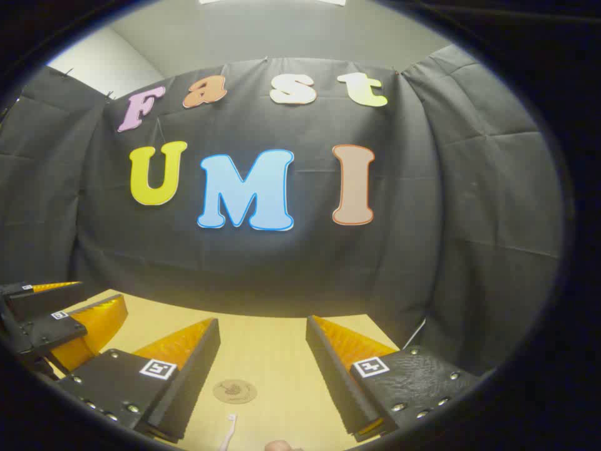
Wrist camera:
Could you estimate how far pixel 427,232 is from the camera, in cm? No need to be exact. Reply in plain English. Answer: Pixel 427,232 appears at a camera distance of 67 cm.
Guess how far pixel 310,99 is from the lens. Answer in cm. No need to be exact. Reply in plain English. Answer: Pixel 310,99 sits 72 cm from the camera.
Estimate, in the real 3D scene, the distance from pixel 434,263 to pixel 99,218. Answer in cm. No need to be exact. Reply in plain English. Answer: Pixel 99,218 lies at a distance from pixel 434,263 of about 154 cm.
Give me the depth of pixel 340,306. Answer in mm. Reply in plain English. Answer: Pixel 340,306 sits 698 mm from the camera.
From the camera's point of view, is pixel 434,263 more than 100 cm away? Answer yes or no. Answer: No
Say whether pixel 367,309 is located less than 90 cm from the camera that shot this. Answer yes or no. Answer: Yes
